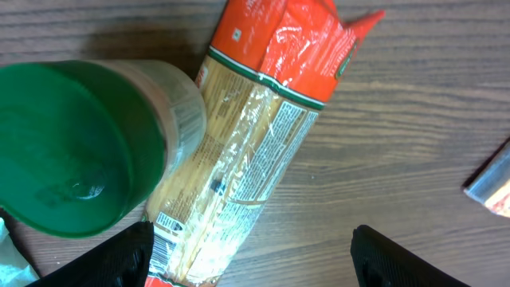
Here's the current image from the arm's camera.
Within 4.9 centimeters, is the end effector aimed at the green-lidded jar located at (103,118)?
No.

